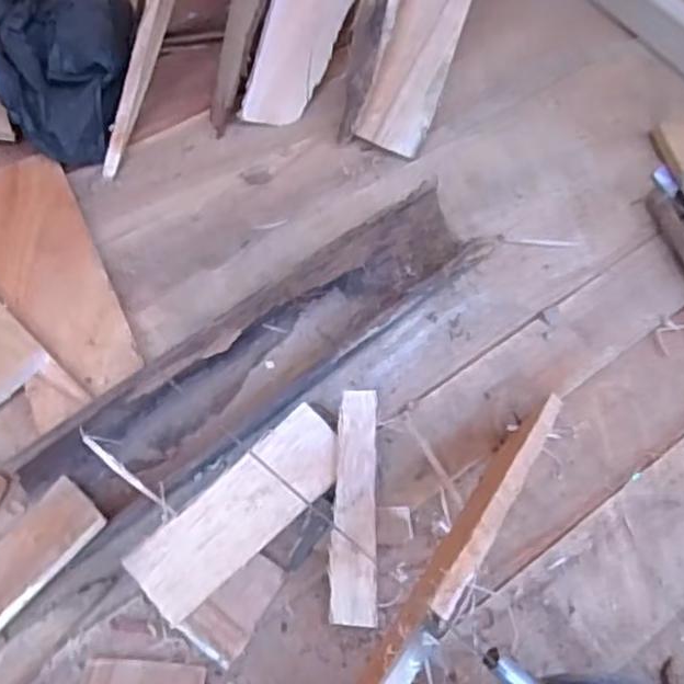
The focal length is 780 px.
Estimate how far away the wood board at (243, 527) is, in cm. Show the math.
Opposite edges: (145, 594), (334, 431)
Actual size ≈ 18.4 cm
Size in the image = sqrt((334 - 145)^2 + (594 - 431)^2) = 250 px
Distance from the camera = focal length * actual size / size in the image = 780 * 18.4 / 250 = 57.4 cm
